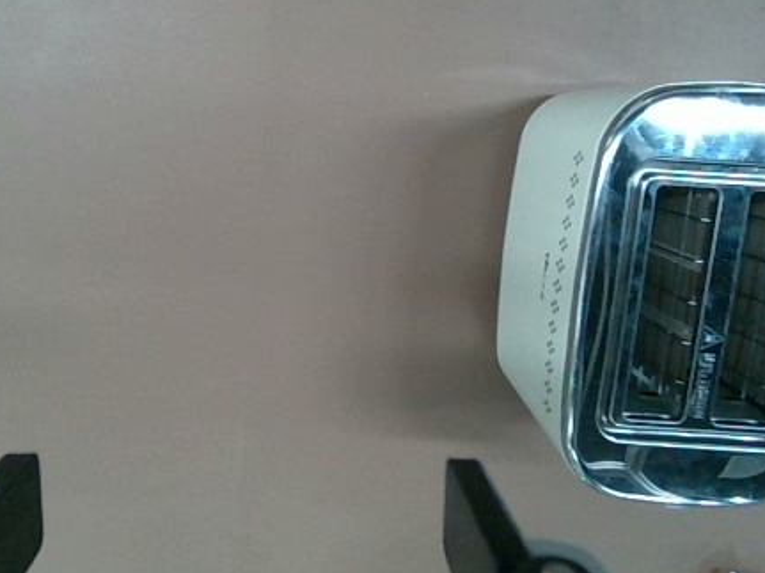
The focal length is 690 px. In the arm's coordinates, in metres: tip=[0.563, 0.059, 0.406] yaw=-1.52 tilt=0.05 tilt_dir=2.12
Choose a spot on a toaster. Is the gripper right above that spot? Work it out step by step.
Toaster: at (682, 224)
Going straight down, the gripper lands at: (296, 226)
Error right in the image ≈ 0.236 m
Error up in the image ≈ 0.021 m
Image right, in the arm's axes = (cos(yaw), sin(yaw)) = (cos(-1.52), sin(-1.52)) = (0.051, -0.999)
Image up, in the arm's axes = (-sin(yaw), cos(yaw)) = (0.999, 0.051)
Move = error right · image right + error up · image up = 0.236 · (0.051, -0.999) + 0.021 · (0.999, 0.051) = (0.033, -0.235) m
New position = tip + move = (0.563, 0.059) + (0.033, -0.235) = (0.596, -0.176) m
Length of the move = √(0.033² + (-0.235)²) = 0.237 m
Lined up (within 0.02 m)? 0.237 ≥ 0.02, so no
